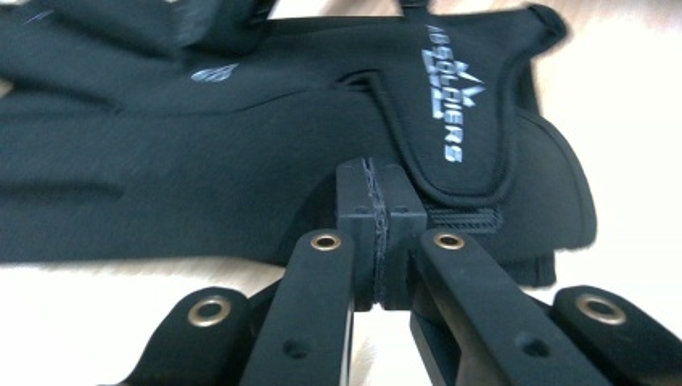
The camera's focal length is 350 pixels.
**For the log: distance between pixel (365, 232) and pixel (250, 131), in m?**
0.053

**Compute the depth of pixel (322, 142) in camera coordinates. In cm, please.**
10.9

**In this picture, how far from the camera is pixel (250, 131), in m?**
0.109

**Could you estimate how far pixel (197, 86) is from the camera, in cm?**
11.9

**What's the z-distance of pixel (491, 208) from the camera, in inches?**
4.1

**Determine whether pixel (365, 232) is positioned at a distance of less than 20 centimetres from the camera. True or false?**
True.

